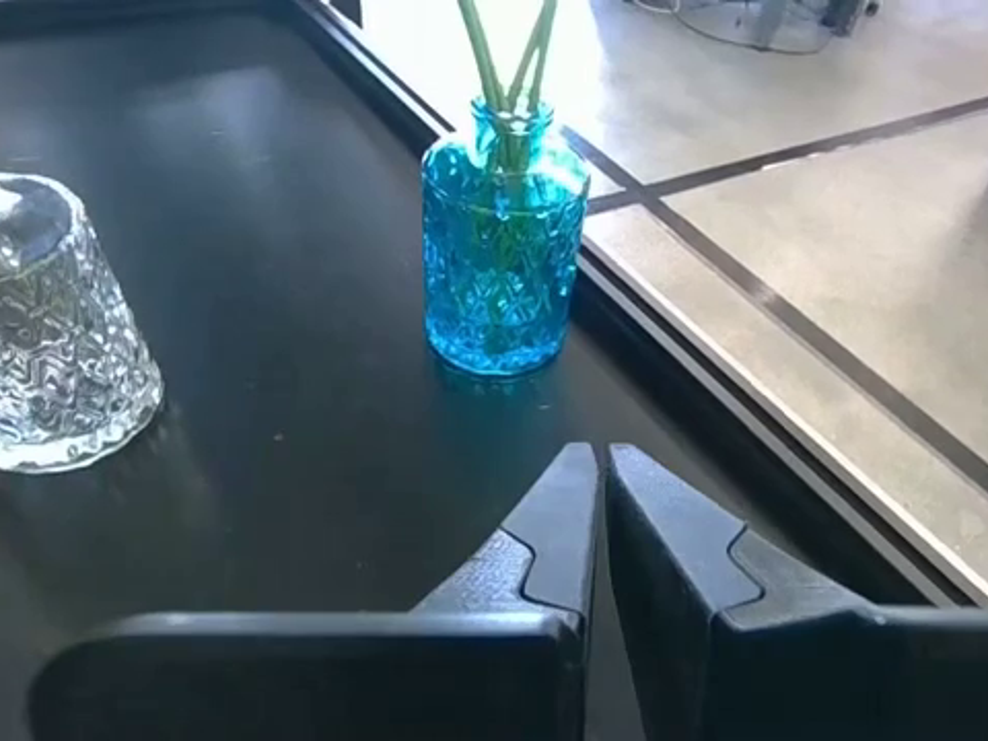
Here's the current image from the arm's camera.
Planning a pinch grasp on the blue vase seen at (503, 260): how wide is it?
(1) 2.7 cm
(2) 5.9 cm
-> 2
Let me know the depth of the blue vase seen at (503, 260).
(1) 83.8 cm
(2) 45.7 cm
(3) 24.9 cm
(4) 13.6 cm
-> 3
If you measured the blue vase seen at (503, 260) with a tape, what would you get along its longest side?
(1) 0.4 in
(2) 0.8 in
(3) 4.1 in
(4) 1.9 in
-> 3
